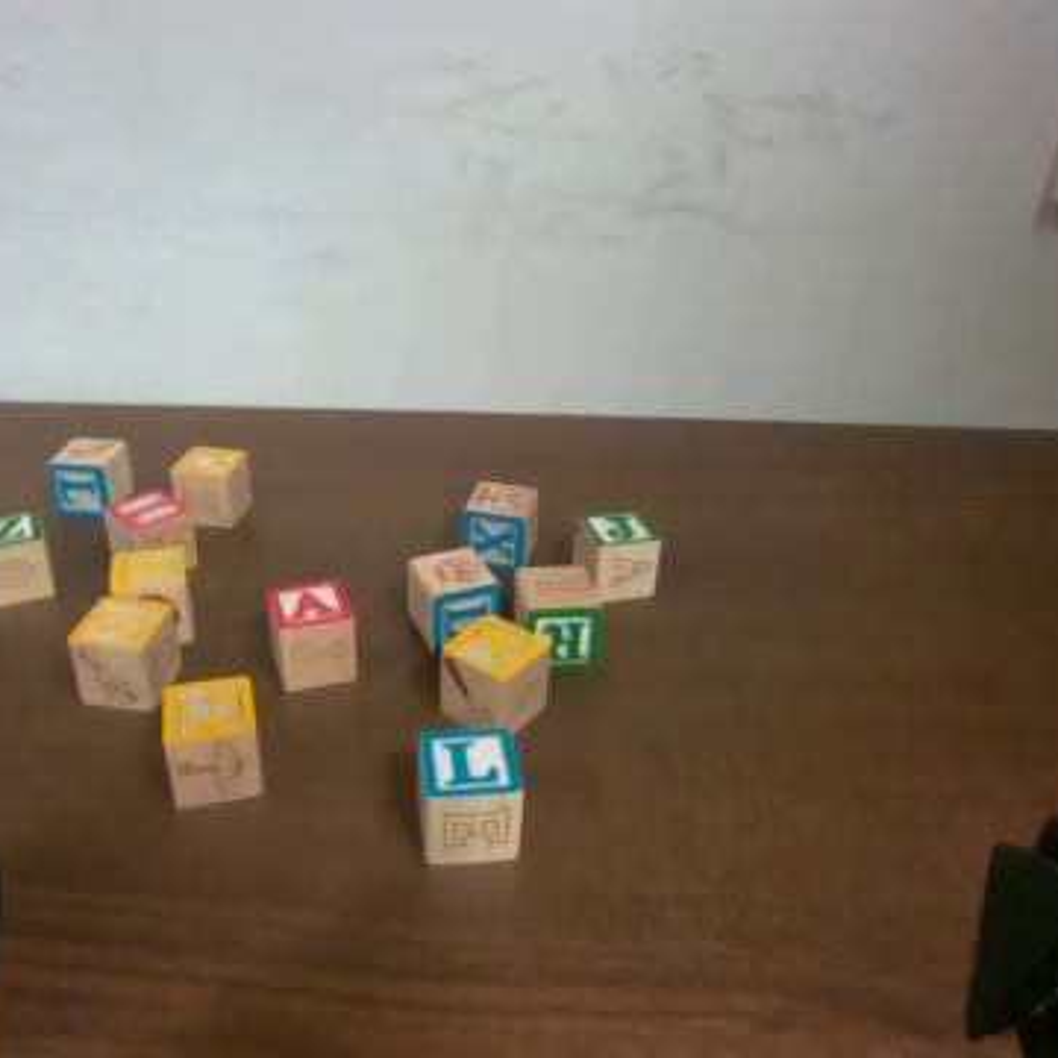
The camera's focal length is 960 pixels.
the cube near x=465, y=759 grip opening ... 1.2 inches
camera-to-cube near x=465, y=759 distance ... 11.9 inches
